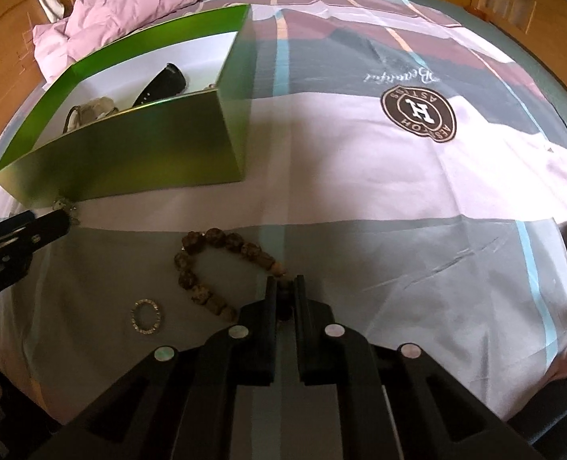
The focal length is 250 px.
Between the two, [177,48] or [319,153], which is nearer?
[319,153]

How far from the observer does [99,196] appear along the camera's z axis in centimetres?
16.1

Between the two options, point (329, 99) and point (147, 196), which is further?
point (329, 99)

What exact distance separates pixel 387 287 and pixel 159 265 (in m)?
0.14

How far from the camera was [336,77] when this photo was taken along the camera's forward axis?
0.698 ft

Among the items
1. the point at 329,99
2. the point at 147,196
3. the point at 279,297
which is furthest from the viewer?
the point at 329,99

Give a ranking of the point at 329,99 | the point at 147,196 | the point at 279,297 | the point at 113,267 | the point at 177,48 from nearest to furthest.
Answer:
1. the point at 279,297
2. the point at 113,267
3. the point at 147,196
4. the point at 329,99
5. the point at 177,48

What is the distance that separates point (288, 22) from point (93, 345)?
465 mm

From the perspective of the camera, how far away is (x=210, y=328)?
12.2cm

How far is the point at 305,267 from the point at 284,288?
0.68 inches

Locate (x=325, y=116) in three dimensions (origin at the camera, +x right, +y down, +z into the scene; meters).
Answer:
(0.034, -0.093, 0.185)

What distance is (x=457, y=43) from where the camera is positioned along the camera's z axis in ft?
0.95

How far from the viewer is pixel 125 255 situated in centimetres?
14.2

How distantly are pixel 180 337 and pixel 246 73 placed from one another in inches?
7.70

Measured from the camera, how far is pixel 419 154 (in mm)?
166

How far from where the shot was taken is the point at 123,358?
0.11 m

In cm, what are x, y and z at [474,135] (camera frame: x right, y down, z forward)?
(18.6, -9.0, 17.3)

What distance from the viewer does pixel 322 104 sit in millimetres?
193

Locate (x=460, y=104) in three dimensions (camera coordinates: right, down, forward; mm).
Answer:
(178, -124, 175)

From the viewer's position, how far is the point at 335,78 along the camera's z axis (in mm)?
212

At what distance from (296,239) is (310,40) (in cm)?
28.3

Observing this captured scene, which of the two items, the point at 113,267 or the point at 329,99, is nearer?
the point at 113,267

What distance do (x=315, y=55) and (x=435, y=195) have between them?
0.21m
